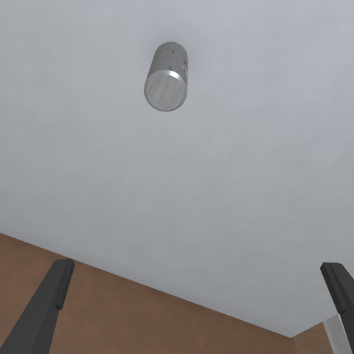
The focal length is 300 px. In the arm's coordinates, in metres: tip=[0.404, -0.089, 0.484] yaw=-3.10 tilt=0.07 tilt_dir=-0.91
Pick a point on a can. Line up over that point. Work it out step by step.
Can: at (167, 77)
Where the gripper would land: (192, 35)
Gap right in the image ≈ -0.030 m
Gap up in the image ≈ -0.016 m
Image right, in the arm's axes = (cos(yaw), sin(yaw)) = (cos(-3.10), sin(-3.10)) = (-0.999, -0.042)
Image up, in the arm's axes = (-sin(yaw), cos(yaw)) = (0.042, -0.999)
Move = gap right × image right + gap up × image up = -0.030 × (-0.999, -0.042) + (-0.016) × (0.042, -0.999) = (0.029, 0.017) m
Target = tip + move = (0.404, -0.089) + (0.029, 0.017) = (0.433, -0.072) m
Length of the move = √(0.029² + 0.017²) = 0.034 m
Lined up to begin with (within 0.02 m)? 0.034 ≥ 0.02, so no
